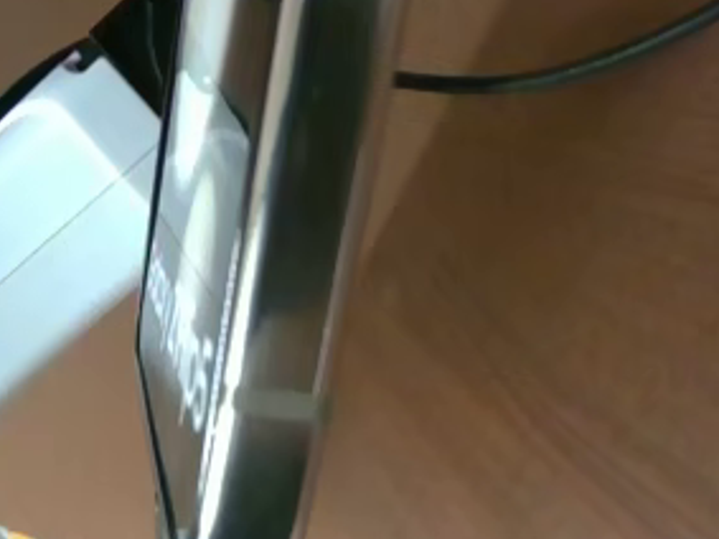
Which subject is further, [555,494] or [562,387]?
[562,387]

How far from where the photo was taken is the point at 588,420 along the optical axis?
466 millimetres

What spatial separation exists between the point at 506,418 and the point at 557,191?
160mm

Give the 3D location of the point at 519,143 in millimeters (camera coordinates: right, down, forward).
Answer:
(115, -93, 661)

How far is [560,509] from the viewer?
452 mm

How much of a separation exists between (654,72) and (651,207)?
10.3cm

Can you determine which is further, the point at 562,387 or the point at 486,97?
the point at 486,97

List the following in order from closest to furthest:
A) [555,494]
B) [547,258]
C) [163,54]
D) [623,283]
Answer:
[163,54], [555,494], [623,283], [547,258]

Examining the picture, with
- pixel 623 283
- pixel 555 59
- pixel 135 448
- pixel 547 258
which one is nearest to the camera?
pixel 623 283

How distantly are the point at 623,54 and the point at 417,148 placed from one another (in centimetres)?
26.7

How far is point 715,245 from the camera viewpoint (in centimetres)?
44.8

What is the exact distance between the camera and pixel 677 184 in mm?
492

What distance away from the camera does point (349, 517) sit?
2.081ft

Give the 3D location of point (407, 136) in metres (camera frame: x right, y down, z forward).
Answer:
(0.043, -0.131, 0.858)

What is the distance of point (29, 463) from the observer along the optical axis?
0.763 metres

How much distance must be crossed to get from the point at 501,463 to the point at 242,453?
1.540 feet

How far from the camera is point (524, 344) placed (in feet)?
1.777

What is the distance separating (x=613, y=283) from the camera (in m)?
0.499

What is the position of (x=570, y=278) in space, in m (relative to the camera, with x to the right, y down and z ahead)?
(0.125, 0.007, 0.535)

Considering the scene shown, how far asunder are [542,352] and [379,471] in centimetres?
17.1

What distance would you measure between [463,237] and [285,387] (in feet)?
2.027

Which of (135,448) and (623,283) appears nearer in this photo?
(623,283)

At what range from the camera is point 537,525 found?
461mm
